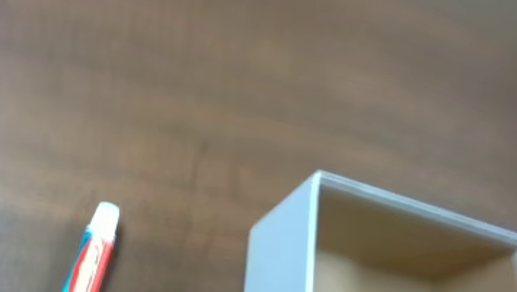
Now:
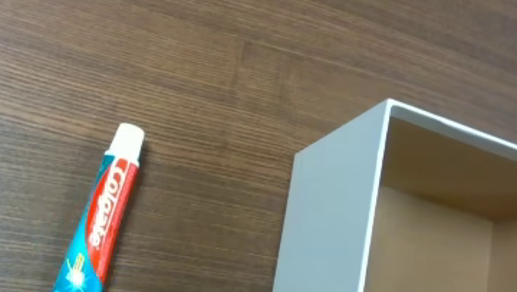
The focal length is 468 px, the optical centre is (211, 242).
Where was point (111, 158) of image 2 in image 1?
[91, 233]
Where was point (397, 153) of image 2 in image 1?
[332, 221]
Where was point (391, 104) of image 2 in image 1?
[319, 175]
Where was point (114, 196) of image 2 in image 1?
[93, 265]
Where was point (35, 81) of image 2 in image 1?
[26, 174]
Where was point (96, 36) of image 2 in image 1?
[79, 139]
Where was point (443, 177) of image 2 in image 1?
[375, 242]
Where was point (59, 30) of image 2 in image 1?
[48, 135]
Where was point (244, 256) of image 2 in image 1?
out of view
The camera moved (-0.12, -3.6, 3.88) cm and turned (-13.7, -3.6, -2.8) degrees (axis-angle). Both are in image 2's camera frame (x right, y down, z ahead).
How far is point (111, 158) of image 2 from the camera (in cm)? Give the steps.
Same point in image 1: (91, 233)
Lens distortion: small
With the camera's turn undone = (91, 233) rotated by (13.7, 3.6, 2.8) degrees = (122, 114)
Shift in y = 114 - 158 = -44 px
Pixels from centre = 114 - 242 = -128 px
Depth = (focal length * move down - pixels from centre * move ahead) / shift = (468 * (-3.6) - (-128) * 3.88) / (-44) = (-1684.8 - (-496.64)) / (-44) = -1188.16 / (-44) = 27.0 cm
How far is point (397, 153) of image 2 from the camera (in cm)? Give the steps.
Same point in image 1: (332, 221)
Lens distortion: small
With the camera's turn undone = (332, 221) rotated by (13.7, 3.6, 2.8) degrees = (373, 111)
Shift in y = 111 - 153 = -42 px
Pixels from centre = 111 - 242 = -131 px
Depth = (focal length * move down - pixels from centre * move ahead) / shift = (468 * (-3.6) - (-131) * 3.88) / (-42) = (-1684.8 - (-508.28)) / (-42) = -1176.52 / (-42) = 28.0 cm
